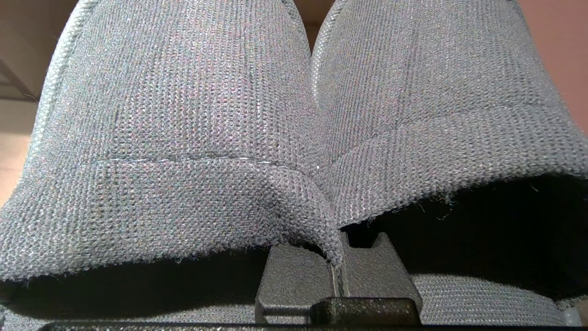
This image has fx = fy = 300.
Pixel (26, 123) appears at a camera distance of 874 mm.
